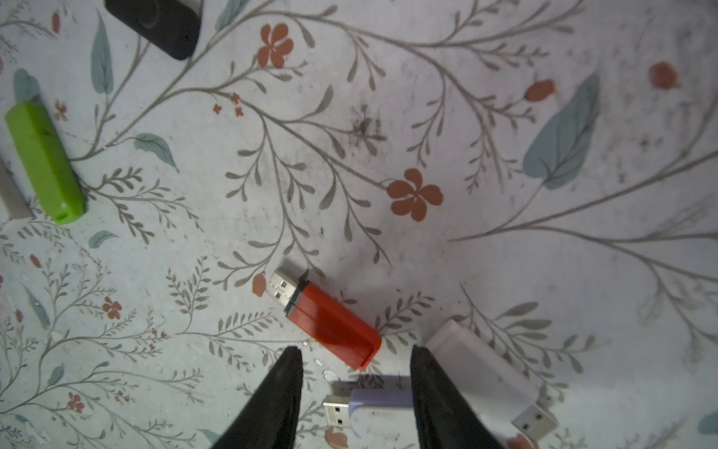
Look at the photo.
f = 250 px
Prompt: Give me a length estimate for the uncapped red usb drive @ (330, 323). Roughly is fine.
Response: 2 inches.

Prompt: Find the distance between the uncapped lilac usb drive @ (375, 398) and the camera. Roughly is fine.
Response: 4 inches.

Prompt: What distance is there between the uncapped lilac usb drive @ (375, 398) and the pale pink usb drive @ (485, 369)? Roughly is fine.
Response: 2 inches.

Prompt: How far off is the uncapped red usb drive @ (330, 323) from whoever took this picture? Roughly is fine.
Response: 4 inches.

